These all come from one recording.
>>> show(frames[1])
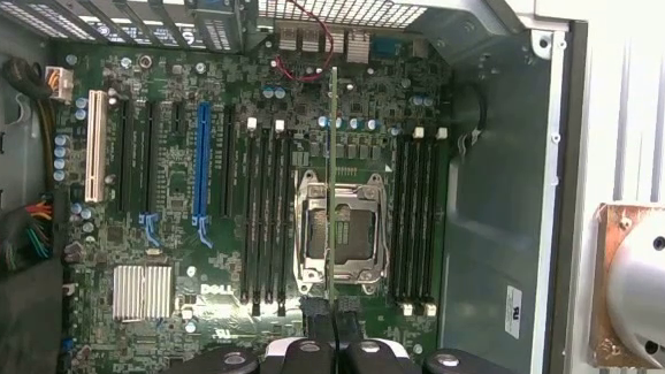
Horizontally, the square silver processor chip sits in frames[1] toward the left.
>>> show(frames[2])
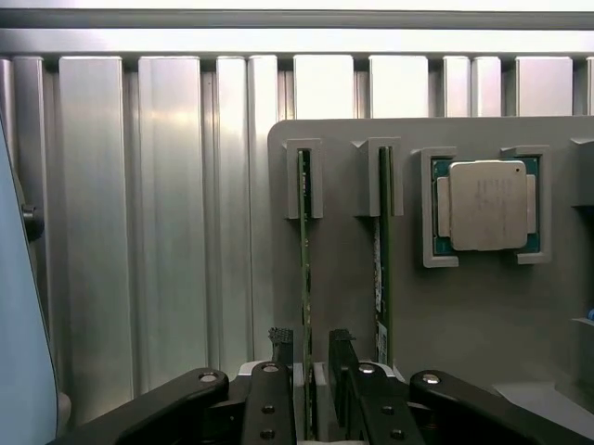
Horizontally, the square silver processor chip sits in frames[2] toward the right.
